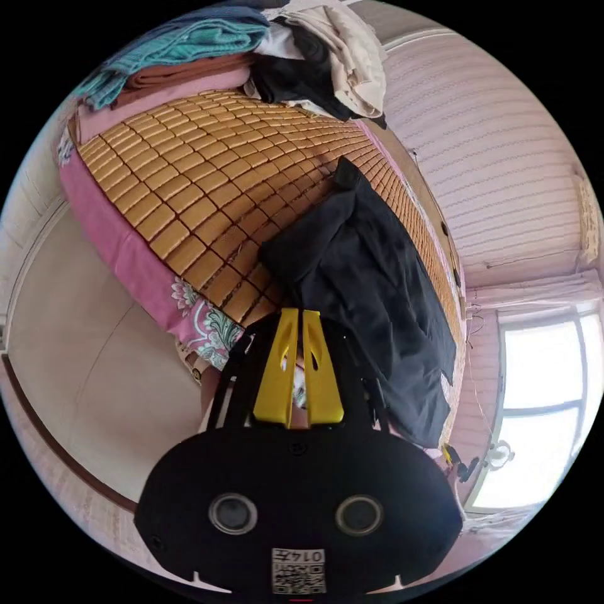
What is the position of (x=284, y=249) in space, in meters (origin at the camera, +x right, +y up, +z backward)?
(-0.026, 0.071, -0.207)

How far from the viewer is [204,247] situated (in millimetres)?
168

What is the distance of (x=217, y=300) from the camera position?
17.2 cm

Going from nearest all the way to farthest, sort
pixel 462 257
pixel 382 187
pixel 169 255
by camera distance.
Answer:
pixel 169 255, pixel 382 187, pixel 462 257

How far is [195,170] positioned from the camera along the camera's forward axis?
6.34 inches

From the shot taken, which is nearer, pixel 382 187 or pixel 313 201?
pixel 313 201

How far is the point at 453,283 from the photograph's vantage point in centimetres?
109.3

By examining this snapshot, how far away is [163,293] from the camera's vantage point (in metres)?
0.153

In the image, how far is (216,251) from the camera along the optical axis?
175 millimetres

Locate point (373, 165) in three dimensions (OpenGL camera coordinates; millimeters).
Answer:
(242, 509, -485)

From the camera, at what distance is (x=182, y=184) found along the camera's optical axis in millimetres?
152

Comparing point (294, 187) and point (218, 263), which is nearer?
point (218, 263)

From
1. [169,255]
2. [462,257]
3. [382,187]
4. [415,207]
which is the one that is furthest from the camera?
[462,257]

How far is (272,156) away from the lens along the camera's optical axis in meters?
0.230

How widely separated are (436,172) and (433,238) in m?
1.221

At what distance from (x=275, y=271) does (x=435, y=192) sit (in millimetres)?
2225

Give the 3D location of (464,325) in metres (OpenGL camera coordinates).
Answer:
(1.517, -0.166, -1.283)

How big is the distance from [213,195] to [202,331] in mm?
165

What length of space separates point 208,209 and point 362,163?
1.685ft

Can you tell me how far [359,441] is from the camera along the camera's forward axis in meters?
0.047

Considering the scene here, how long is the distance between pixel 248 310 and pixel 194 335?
6.9 cm

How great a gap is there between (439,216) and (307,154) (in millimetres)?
1639

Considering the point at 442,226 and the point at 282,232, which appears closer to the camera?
the point at 282,232
